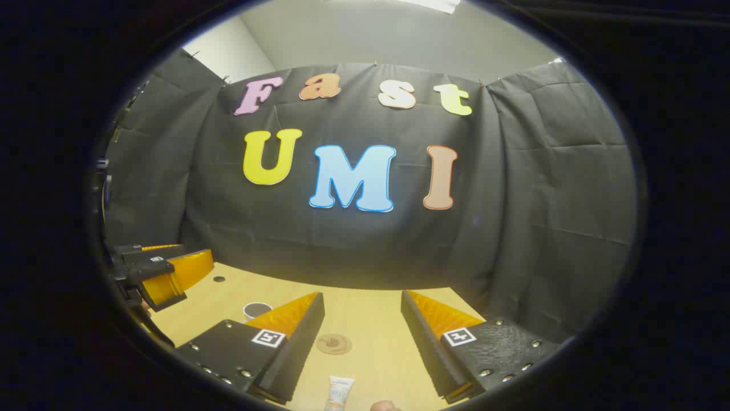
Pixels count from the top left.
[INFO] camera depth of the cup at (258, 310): 31.0cm
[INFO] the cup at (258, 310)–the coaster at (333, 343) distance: 21.1cm
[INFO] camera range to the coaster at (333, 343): 34.6cm
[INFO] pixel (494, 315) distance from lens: 55.5cm
